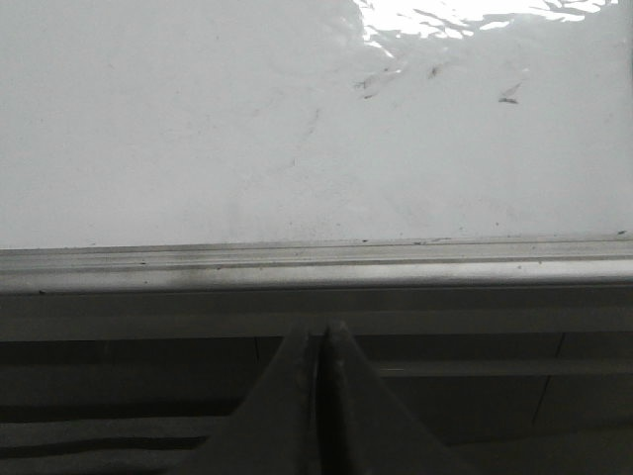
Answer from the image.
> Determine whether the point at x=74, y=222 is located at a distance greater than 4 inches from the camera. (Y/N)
Y
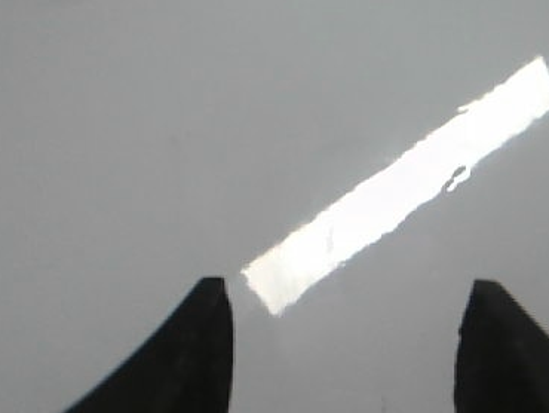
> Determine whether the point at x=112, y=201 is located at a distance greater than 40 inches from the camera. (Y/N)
N
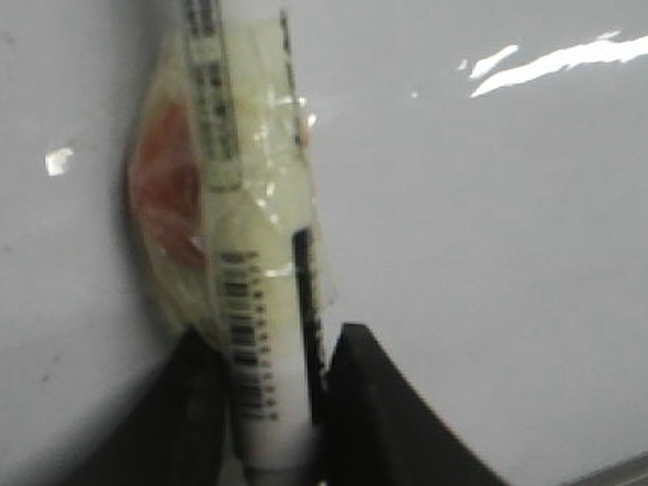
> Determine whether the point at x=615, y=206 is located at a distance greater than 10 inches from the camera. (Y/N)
N
